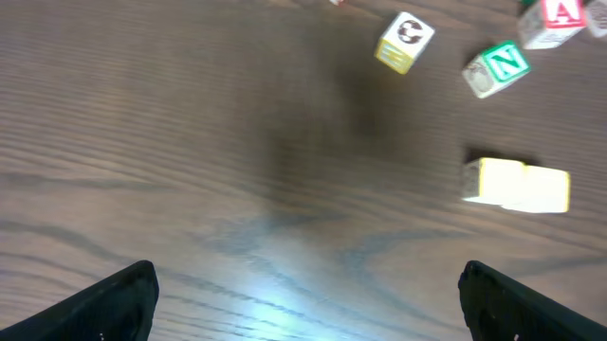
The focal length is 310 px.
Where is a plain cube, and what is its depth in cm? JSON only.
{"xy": [491, 174], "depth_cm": 22.1}
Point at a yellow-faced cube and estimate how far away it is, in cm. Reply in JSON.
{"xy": [544, 193], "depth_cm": 21.8}
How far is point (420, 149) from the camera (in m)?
0.26
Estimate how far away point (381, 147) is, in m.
0.26
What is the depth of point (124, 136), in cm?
26.6
